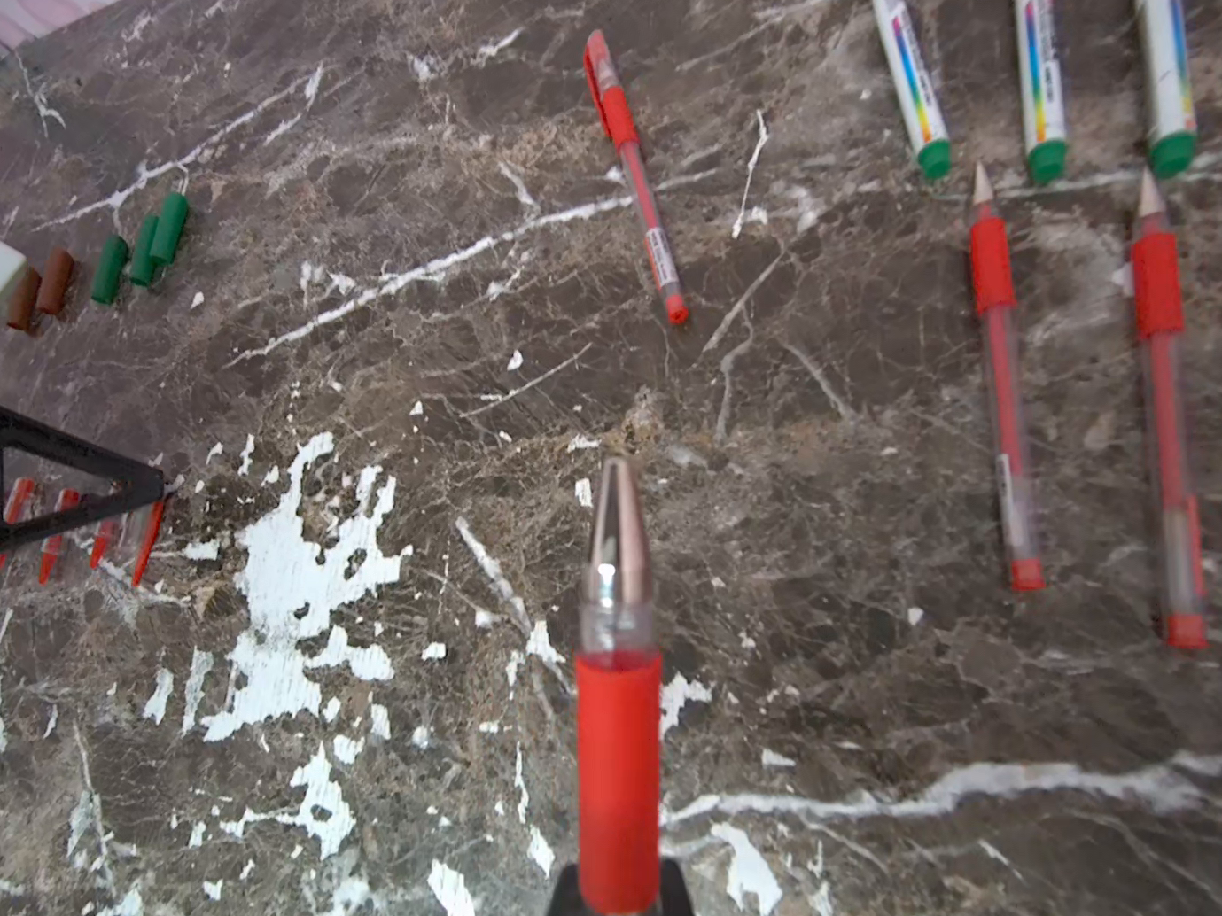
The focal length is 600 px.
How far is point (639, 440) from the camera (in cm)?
23.1
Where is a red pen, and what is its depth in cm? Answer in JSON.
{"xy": [602, 70], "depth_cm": 27.0}
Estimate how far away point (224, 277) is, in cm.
35.1
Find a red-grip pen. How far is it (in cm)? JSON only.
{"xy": [1157, 247], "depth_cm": 17.7}
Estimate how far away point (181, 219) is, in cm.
37.4
